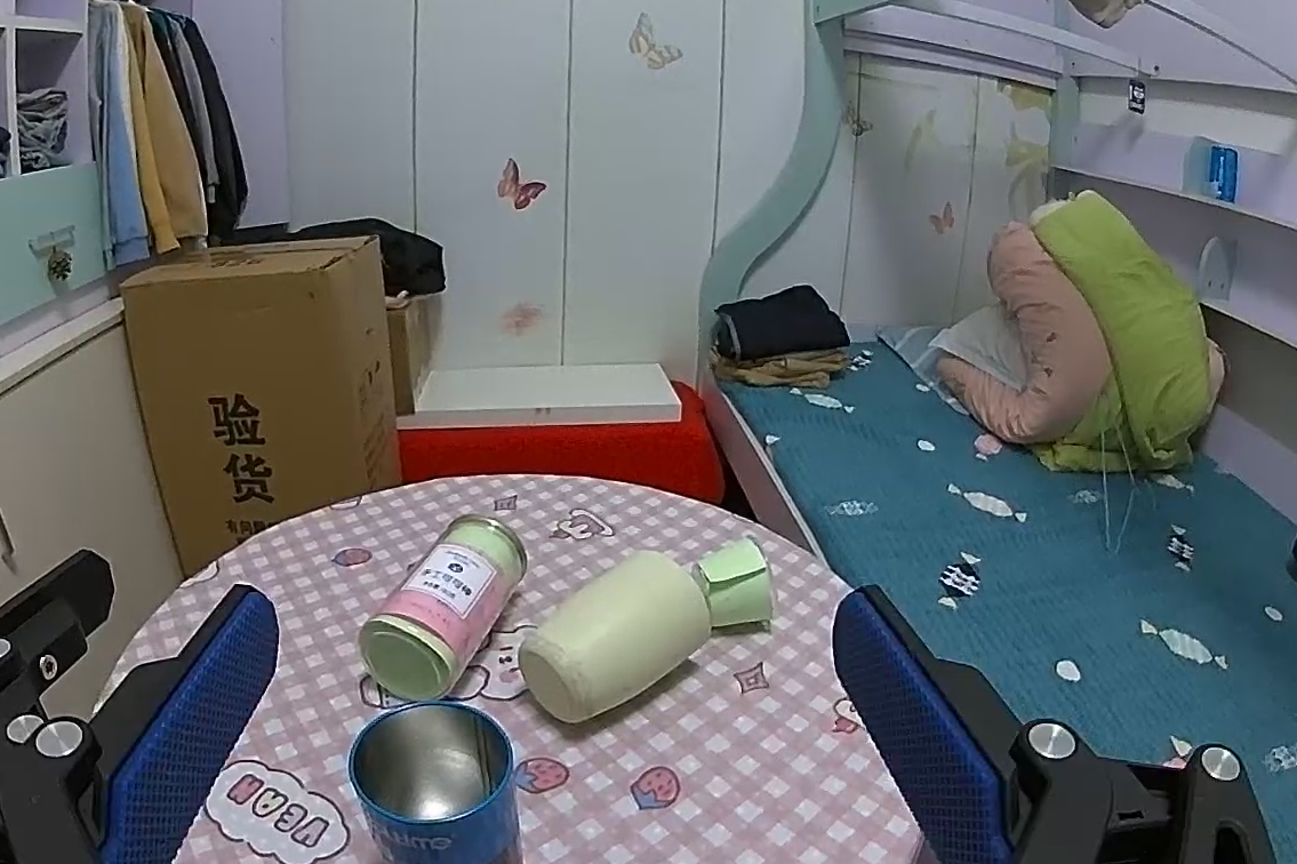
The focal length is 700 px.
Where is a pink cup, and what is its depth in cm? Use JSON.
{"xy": [447, 607], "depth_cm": 43.2}
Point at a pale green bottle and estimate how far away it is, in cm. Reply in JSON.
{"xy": [635, 647], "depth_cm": 40.3}
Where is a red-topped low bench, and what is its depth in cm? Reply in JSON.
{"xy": [555, 447], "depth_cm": 165.0}
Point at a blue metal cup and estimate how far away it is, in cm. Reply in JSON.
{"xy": [441, 813], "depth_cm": 24.8}
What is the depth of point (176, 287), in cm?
113.7
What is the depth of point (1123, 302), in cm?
116.8
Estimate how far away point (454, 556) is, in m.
0.476
